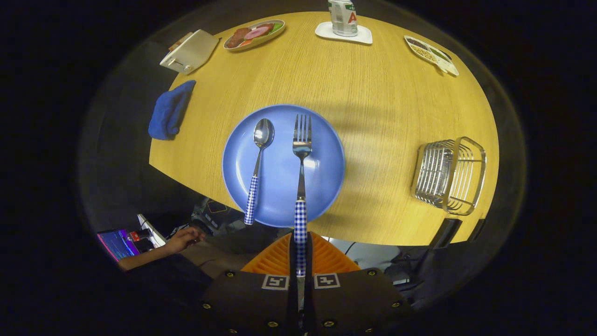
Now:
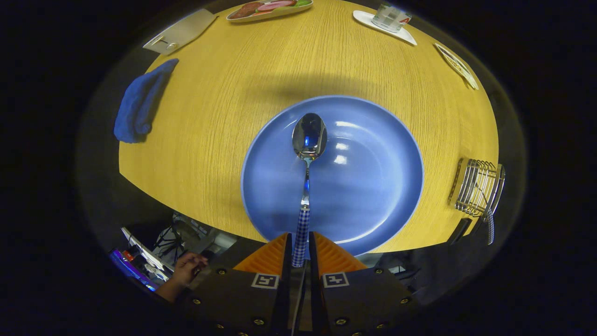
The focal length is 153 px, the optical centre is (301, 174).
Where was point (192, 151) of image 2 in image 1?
[203, 146]
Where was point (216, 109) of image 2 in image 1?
[218, 121]
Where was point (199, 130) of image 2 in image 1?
[208, 134]
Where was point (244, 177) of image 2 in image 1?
[222, 157]
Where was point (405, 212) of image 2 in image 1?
[329, 188]
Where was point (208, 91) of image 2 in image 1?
[214, 109]
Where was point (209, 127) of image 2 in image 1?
[213, 132]
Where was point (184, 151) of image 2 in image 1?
[198, 147]
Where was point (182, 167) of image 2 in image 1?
[196, 157]
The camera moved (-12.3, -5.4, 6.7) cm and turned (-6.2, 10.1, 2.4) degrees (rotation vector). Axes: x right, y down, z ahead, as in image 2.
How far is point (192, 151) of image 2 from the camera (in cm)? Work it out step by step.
In image 1: (203, 146)
Lens distortion: too large to triangulate
Depth by eye: about 18.0 cm
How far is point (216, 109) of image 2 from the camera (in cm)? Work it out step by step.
In image 1: (218, 121)
Lens distortion: too large to triangulate
Depth by eye: about 16.6 cm
